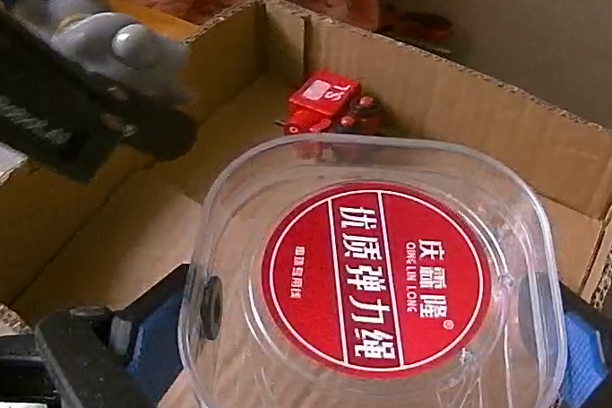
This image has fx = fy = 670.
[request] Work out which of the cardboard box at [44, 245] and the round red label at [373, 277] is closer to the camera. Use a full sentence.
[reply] In the depth comparison of the cardboard box at [44, 245] and the round red label at [373, 277], the closer one is the round red label.
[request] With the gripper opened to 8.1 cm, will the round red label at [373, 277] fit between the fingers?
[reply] Yep
